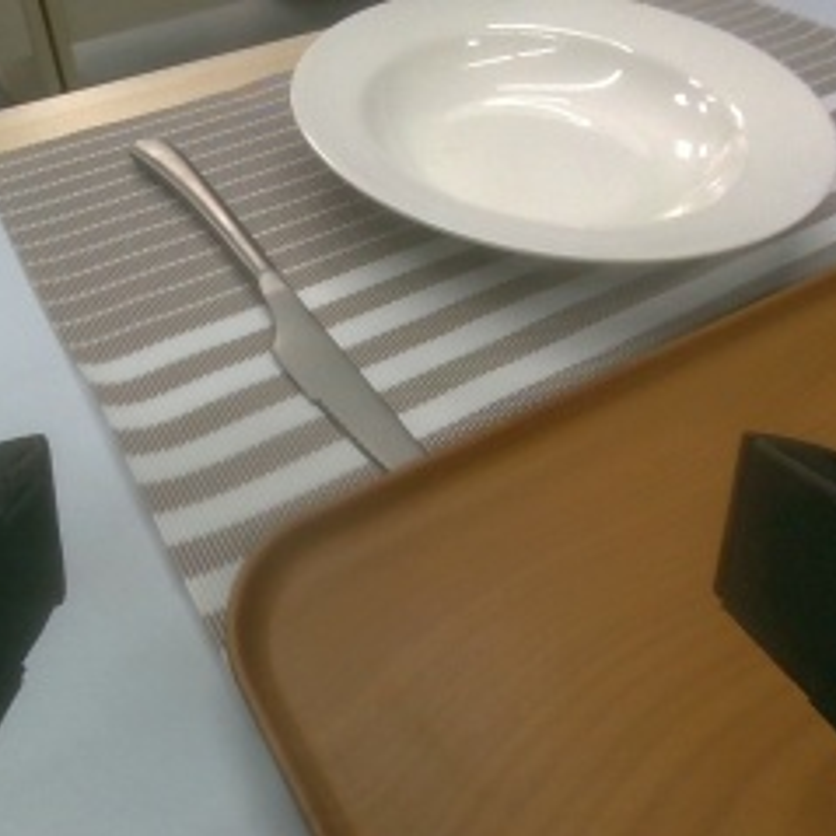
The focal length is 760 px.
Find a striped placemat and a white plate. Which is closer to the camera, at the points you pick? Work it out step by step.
Striped placemat: pixel (477, 327), depth ≈ 26.6 cm
White plate: pixel (575, 131), depth ≈ 34.0 cm
Depths: 26.6 < 34.0
Closer to the camera: striped placemat
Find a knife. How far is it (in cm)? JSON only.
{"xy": [313, 358], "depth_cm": 25.4}
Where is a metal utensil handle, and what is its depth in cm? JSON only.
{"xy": [152, 152], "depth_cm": 32.5}
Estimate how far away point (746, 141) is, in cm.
29.7
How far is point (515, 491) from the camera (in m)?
0.217
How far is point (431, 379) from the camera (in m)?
0.251
